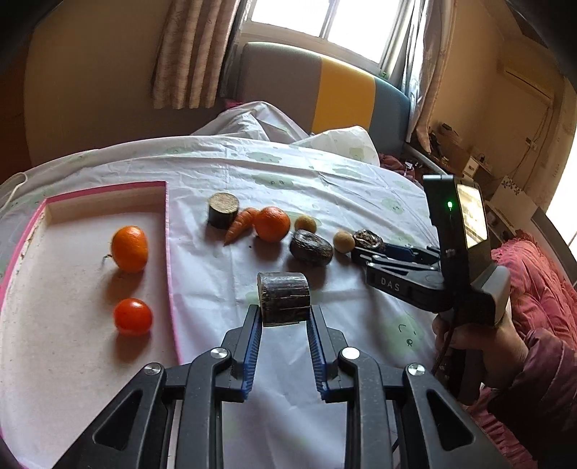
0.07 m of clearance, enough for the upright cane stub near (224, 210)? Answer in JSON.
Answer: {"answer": true}
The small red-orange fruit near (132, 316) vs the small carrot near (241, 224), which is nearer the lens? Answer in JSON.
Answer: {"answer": "small red-orange fruit"}
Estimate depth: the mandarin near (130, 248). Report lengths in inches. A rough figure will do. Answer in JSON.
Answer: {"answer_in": 6}
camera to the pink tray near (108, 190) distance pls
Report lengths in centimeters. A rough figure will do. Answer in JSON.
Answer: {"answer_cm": 20}
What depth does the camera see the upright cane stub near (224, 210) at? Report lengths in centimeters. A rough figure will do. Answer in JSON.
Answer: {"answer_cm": 22}
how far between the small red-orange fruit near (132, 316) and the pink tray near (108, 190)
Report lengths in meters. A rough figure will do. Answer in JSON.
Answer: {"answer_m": 0.18}
